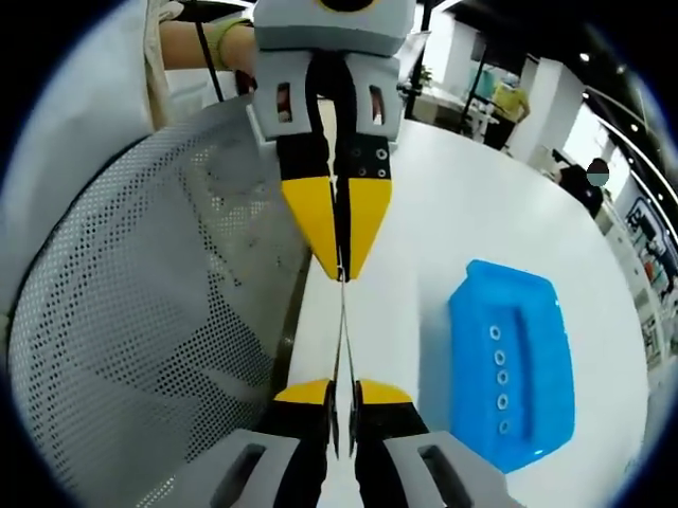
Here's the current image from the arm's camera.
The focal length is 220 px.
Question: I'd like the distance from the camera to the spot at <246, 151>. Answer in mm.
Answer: ~164 mm

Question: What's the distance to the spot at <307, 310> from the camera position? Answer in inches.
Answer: ~7.2 in

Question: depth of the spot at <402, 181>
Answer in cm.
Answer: ~31.7 cm

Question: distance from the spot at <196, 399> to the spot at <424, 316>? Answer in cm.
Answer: ~20.6 cm

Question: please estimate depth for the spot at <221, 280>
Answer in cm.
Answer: ~17.0 cm

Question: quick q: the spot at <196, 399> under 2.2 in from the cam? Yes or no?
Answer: no

